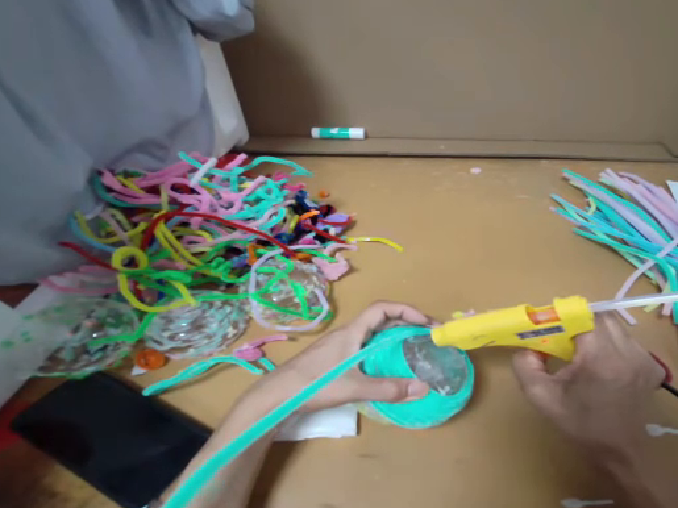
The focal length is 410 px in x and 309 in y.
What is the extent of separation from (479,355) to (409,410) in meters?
0.122

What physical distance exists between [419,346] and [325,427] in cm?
13.1

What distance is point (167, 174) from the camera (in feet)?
1.669

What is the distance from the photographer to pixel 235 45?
2.556 ft

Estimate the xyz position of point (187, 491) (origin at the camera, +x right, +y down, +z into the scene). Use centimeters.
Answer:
(-4.8, 10.2, 13.3)

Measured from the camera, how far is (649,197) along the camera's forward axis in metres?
0.513

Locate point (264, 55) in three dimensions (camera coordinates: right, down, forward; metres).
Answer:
(-0.119, -0.446, 0.773)

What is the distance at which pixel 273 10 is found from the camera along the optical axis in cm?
75.9

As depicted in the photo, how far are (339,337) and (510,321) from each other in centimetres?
12.3

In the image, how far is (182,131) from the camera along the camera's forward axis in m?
0.578

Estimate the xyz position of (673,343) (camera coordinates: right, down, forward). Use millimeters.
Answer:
(336, 118, 361)

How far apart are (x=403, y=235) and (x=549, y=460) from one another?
366 mm

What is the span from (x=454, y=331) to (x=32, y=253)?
0.378 m

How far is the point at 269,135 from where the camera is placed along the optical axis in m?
0.811

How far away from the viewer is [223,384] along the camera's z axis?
0.396 meters

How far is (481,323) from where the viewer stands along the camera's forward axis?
0.254 meters

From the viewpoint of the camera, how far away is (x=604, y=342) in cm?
22.6
